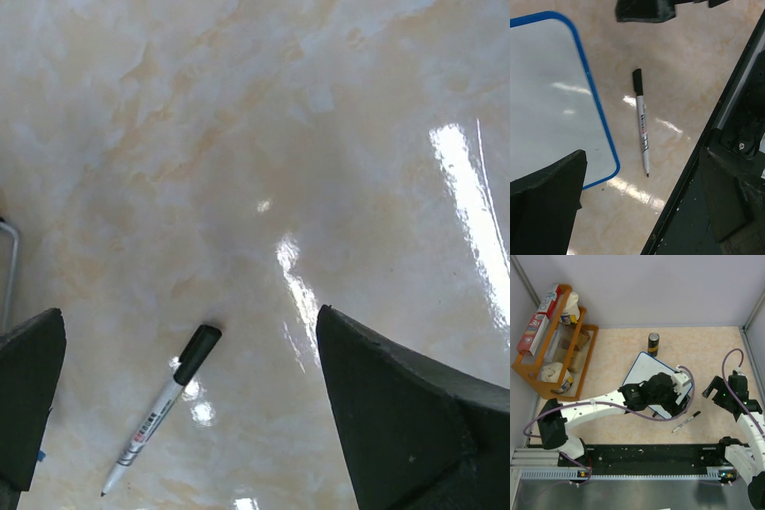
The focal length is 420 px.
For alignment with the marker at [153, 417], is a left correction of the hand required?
Yes

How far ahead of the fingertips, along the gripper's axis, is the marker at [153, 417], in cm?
Approximately 1.6 centimeters

